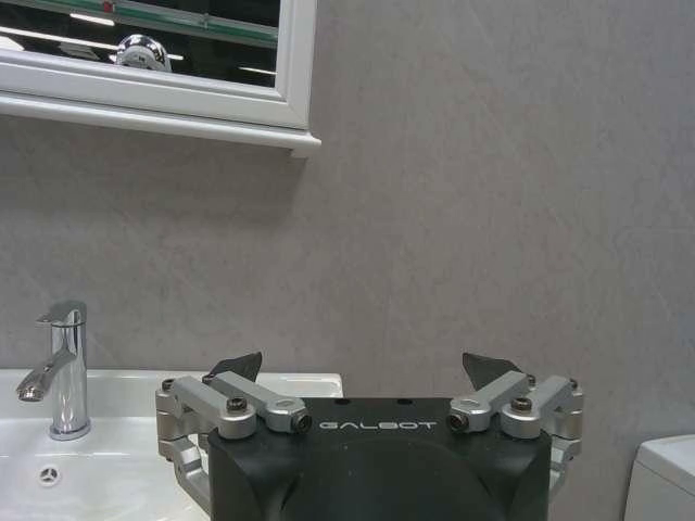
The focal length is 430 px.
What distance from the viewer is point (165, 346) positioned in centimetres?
67.9

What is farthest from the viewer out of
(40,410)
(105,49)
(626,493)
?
(626,493)

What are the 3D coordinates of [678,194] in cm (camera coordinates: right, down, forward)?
(69.1, -14.5, 85.7)

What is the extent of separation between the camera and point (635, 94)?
31.72 inches

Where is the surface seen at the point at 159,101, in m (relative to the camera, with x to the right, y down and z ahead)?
(-0.232, -0.207, 0.530)

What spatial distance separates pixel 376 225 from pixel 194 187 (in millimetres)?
303

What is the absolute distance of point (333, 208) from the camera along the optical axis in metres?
0.713

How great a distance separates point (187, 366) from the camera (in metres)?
0.690

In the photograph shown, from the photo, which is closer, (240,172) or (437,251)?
(240,172)

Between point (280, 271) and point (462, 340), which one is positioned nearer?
point (280, 271)

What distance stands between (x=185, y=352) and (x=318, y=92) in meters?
0.475

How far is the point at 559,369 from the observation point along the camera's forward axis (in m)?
0.850

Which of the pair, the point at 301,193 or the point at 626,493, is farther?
the point at 626,493

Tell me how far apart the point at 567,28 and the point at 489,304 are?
52.4cm

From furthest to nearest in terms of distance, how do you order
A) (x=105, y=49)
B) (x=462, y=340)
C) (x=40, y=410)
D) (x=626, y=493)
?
(x=626, y=493)
(x=462, y=340)
(x=40, y=410)
(x=105, y=49)

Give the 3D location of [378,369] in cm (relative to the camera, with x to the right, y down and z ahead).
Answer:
(6.6, 19.1, 76.8)

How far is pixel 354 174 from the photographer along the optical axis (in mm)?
712

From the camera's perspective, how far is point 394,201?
2.409ft

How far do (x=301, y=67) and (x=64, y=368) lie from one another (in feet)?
1.695

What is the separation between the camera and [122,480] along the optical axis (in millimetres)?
559

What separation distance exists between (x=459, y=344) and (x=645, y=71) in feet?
2.095

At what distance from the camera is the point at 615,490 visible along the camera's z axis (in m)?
0.920

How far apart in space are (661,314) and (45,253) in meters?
1.159
